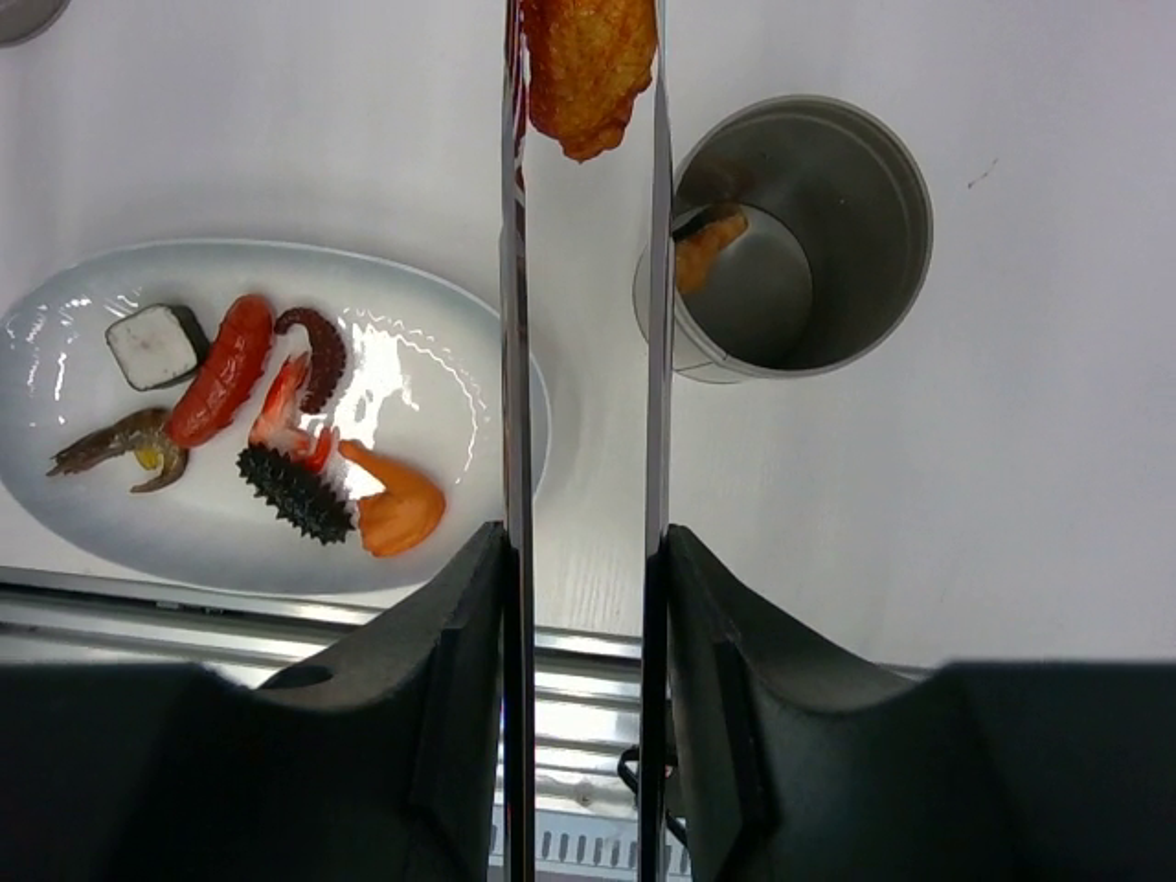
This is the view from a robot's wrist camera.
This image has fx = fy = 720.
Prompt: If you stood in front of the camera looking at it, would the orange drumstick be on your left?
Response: No.

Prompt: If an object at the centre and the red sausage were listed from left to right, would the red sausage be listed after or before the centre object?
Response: Before.

